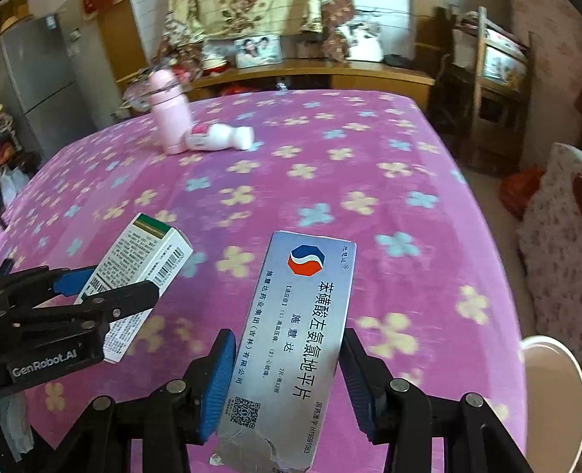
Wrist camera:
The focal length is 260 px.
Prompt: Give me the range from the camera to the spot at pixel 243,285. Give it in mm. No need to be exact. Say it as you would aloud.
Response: Two hundred thirty-two millimetres

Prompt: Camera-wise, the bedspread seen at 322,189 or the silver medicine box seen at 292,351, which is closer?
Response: The silver medicine box

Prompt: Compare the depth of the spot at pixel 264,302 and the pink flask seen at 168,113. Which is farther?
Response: The pink flask seen at 168,113

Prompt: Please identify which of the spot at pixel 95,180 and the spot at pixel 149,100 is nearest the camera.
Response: The spot at pixel 149,100

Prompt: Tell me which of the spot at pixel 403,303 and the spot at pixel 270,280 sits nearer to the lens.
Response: The spot at pixel 270,280

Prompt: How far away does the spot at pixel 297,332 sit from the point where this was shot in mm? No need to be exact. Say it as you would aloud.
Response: One hundred five millimetres

